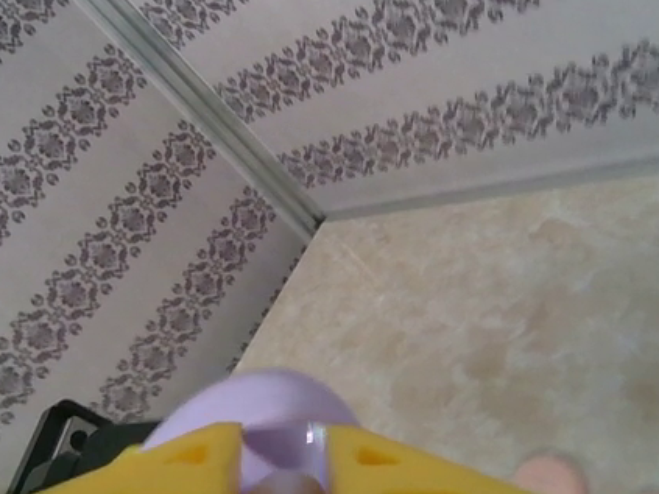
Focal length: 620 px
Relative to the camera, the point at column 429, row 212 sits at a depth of 72.7 cm.
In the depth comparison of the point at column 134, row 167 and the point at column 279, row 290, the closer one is the point at column 134, row 167.
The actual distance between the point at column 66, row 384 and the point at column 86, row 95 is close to 35.0 cm.
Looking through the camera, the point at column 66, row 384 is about 70.0 cm away.
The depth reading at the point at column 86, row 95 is 73.4 cm.
